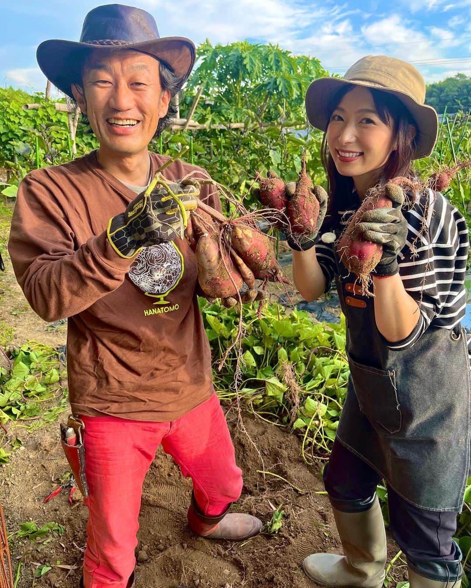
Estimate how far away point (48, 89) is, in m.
5.764
